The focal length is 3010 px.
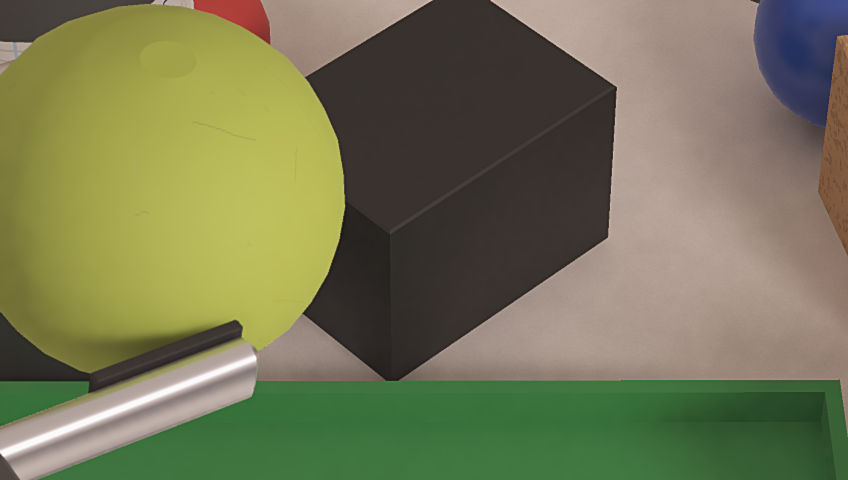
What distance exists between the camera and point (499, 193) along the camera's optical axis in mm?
955

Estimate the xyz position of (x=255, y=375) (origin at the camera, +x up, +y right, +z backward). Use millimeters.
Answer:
(-23, -28, -501)

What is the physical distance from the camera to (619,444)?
95.0cm

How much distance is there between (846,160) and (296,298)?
20.13 inches

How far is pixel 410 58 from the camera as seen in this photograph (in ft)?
3.21

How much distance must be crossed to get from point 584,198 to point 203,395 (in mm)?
507

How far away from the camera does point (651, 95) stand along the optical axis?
1.07 meters

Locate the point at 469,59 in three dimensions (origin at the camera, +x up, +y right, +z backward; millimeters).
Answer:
(59, 15, -979)

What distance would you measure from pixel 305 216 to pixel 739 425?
470mm

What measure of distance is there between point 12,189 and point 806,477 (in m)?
0.49

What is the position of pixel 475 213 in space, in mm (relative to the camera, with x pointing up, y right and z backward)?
(8, 16, -951)

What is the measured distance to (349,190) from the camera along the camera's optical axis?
935 millimetres

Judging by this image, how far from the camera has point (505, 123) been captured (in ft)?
3.14

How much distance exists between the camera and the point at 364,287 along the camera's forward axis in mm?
952

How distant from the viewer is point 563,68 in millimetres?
976

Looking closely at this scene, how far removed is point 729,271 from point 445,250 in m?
0.11

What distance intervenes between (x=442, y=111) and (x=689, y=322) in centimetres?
11.1

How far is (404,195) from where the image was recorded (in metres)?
0.93
